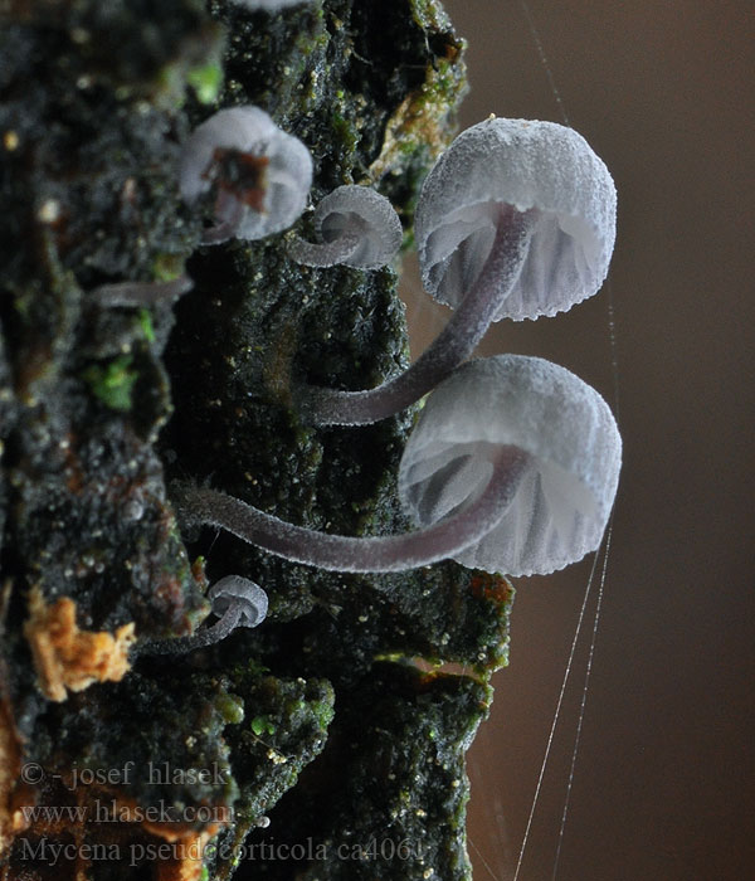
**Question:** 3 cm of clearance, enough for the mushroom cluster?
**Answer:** yes

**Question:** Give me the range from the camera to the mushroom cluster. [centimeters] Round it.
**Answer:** roughly 4 cm

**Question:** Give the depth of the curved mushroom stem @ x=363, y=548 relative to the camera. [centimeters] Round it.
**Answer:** roughly 4 cm

